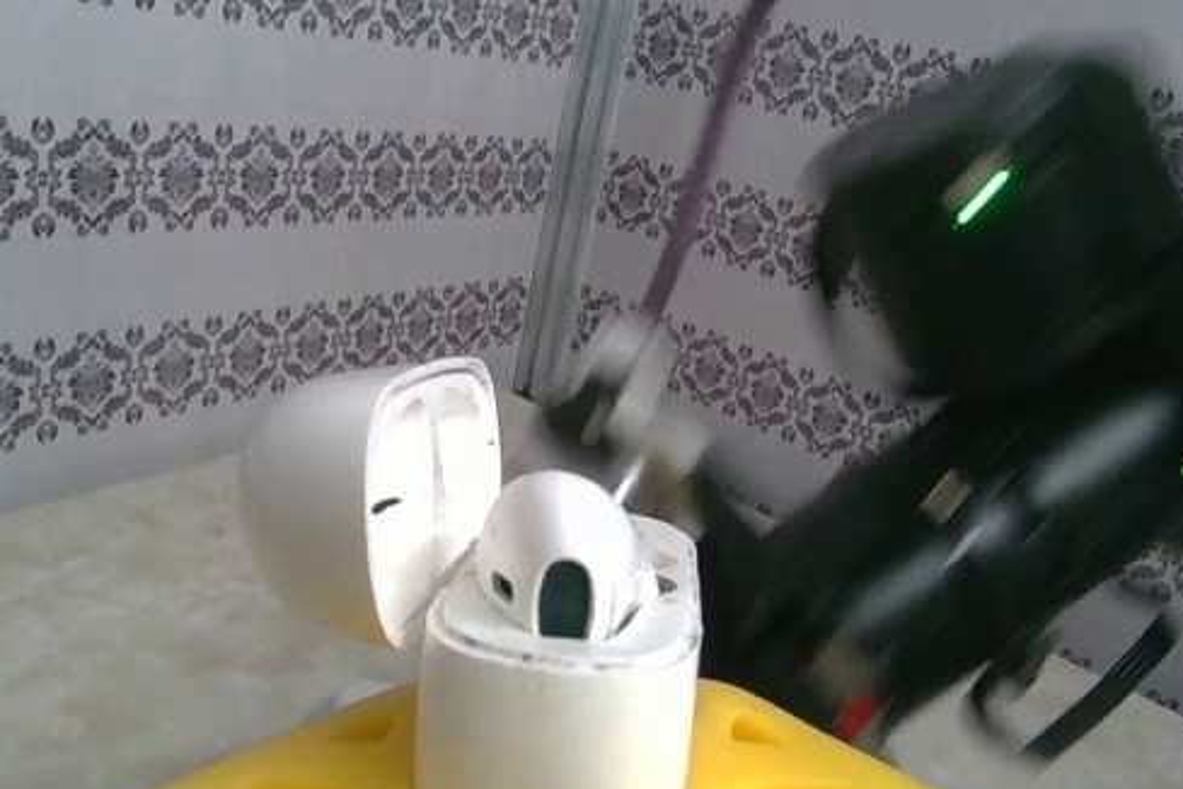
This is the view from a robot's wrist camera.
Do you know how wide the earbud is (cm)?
1.3 cm
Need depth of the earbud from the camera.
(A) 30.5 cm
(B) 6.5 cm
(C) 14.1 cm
B
